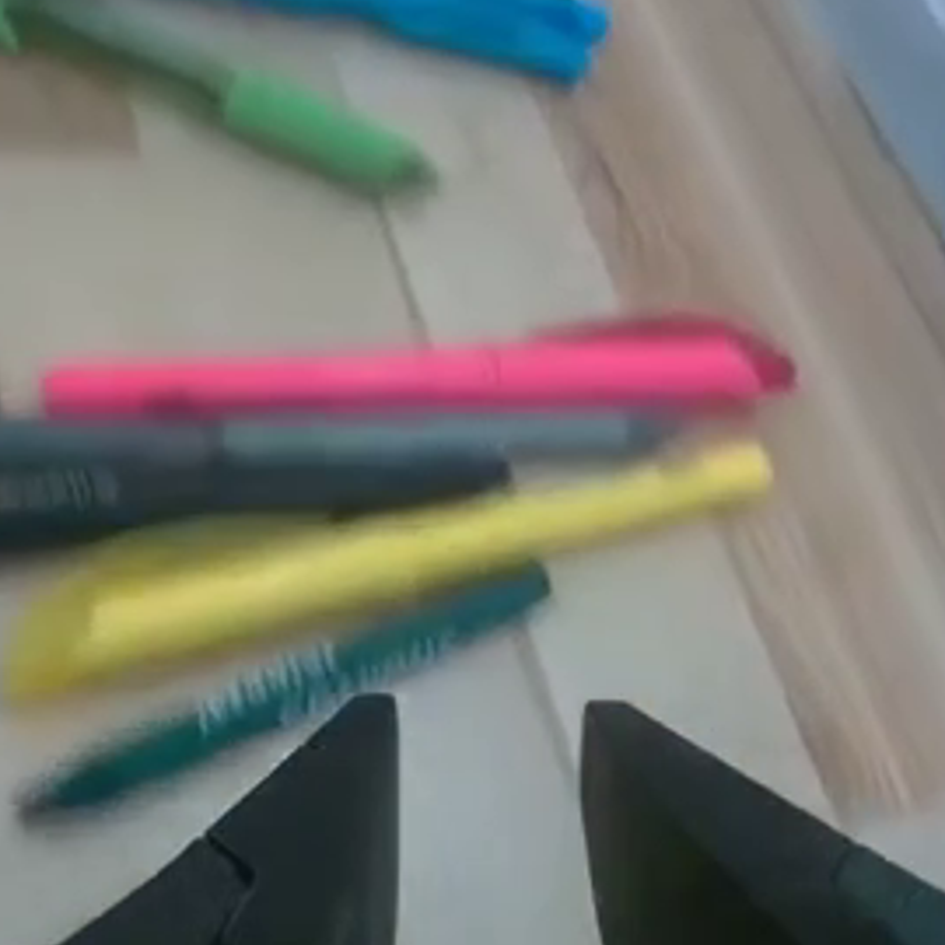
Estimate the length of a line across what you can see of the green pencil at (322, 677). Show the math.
Real size ≈ 8.6 cm
Opposite edges: (32, 817), (543, 572)
Size in the image = √((543 - 32)² + (817 - 572)²) = 567 px
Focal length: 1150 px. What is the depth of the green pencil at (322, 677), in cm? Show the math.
Distance = focal length × real size / size in the image = 1150 × 8.6 / 567 = 17.4 cm
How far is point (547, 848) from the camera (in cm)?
17.1
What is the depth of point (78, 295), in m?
0.188
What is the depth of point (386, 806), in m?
0.087
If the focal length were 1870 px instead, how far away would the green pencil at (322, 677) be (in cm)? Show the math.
Distance = focal length × real size / size in the image = 1870 × 8.6 / 567 = 28.4 cm
